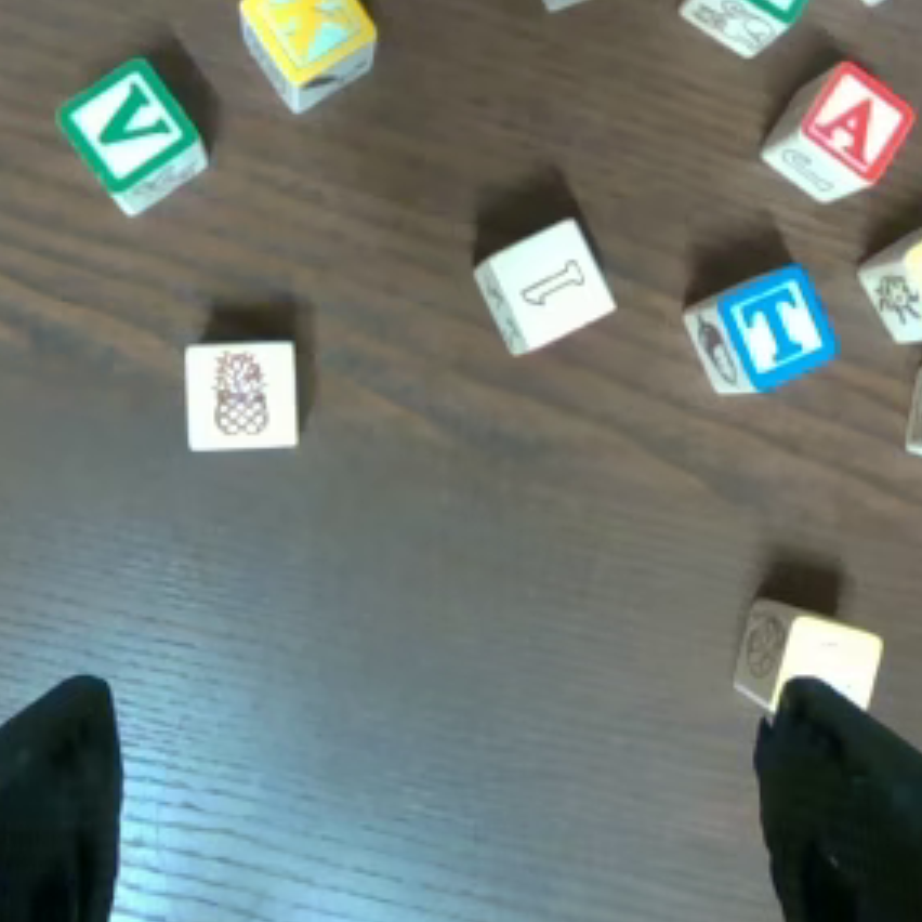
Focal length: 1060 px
what's the camera-frame offset from the red-lettered cube at 839,134 to the pineapple block at 241,371 (left/right, up/down, forward/back)? Use cm. Positive means right and down and forward.

[-17.9, 7.3, -2.6]

Looking at this image, is the pineapple block at 241,371 too wide for a gripper whose fingers open to 5.1 cm?

nope

